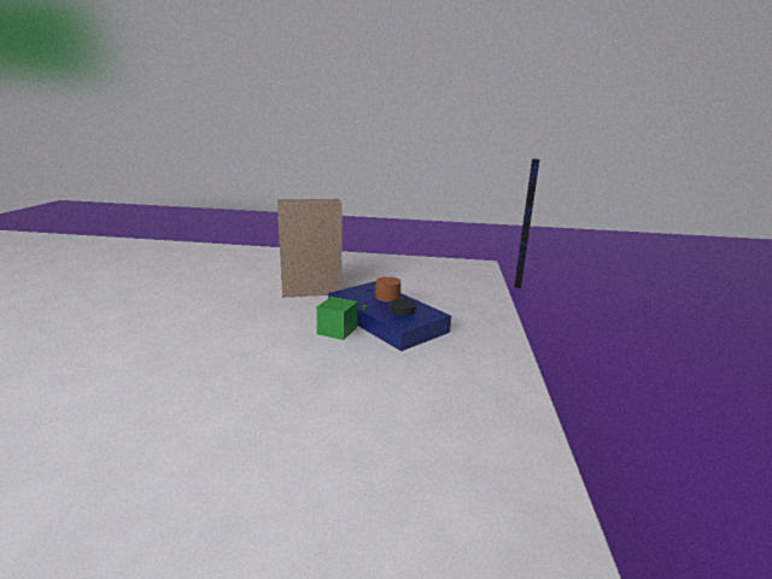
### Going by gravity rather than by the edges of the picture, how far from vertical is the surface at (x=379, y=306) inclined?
89°

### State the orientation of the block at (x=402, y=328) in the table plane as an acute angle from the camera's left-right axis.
50°

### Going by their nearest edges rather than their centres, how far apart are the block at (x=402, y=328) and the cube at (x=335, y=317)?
6 mm

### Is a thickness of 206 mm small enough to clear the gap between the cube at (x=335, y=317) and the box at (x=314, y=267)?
no

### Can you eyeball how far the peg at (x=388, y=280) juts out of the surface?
31 mm

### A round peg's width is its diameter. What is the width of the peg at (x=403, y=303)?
45 mm

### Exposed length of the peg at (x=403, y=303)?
14 mm

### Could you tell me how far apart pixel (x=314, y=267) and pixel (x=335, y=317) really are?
194 mm

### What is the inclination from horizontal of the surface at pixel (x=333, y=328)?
90°

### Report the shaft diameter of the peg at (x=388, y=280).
46 mm

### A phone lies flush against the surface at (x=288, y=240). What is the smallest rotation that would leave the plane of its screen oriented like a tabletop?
90°

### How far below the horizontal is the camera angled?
21°

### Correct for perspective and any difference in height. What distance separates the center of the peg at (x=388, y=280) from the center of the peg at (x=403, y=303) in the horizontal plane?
67 mm

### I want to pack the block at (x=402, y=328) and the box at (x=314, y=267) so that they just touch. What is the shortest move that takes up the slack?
44 mm

